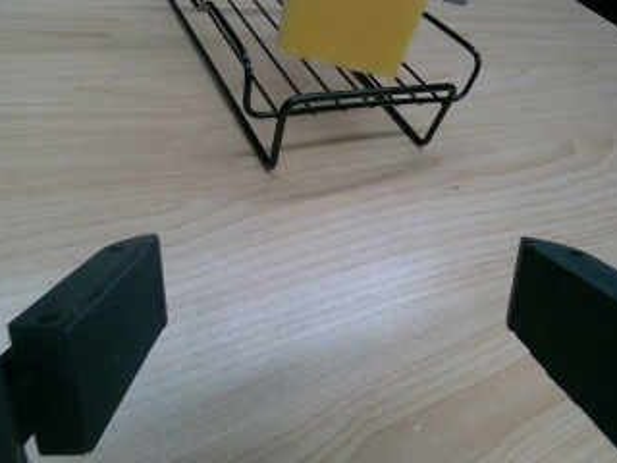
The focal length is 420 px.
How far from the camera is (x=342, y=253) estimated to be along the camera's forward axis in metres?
0.197

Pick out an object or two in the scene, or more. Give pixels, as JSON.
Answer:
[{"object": "wire rack", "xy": [274, 91]}]

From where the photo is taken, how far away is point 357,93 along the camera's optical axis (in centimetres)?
20.0

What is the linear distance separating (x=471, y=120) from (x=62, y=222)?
26.9 centimetres

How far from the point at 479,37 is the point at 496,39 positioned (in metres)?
0.023

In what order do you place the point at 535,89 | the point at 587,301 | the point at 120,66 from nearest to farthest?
1. the point at 587,301
2. the point at 120,66
3. the point at 535,89

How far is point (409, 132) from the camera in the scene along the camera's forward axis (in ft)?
0.887

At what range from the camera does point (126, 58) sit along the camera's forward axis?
0.825ft

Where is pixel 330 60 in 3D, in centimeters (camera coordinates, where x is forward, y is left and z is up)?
(23.0, -1.2, 9.4)

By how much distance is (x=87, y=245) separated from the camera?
166mm

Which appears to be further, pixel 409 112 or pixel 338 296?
pixel 409 112

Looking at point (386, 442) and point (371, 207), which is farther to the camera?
point (371, 207)

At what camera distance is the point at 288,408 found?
0.146 m

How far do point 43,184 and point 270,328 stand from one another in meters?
0.118

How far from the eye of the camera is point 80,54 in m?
0.243

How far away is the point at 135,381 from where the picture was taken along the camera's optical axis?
139mm

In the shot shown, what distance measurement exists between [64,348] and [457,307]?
0.558ft

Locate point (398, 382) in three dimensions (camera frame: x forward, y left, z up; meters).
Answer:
(0.162, -0.035, -0.059)
